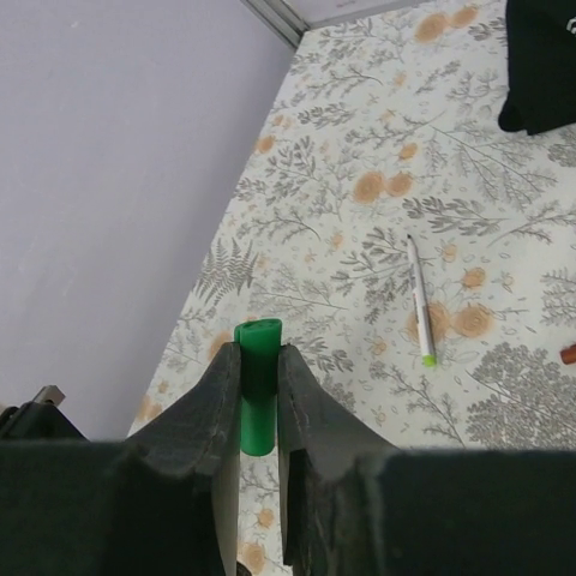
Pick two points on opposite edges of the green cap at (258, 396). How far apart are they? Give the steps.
True size ≈ 3.8 cm
Edges: (258, 321), (258, 456)
Size in the image = 456 - 321 = 135 px
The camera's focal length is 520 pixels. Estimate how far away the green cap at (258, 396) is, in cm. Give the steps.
Distance = focal length · true size / size in the image = 520 · 3.8 / 135 = 14.6 cm
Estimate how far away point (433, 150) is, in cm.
52.7
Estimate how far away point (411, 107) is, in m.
0.572
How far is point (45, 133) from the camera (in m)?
0.636
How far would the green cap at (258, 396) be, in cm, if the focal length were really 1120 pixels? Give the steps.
Distance = focal length · true size / size in the image = 1120 · 3.8 / 135 = 31.5 cm
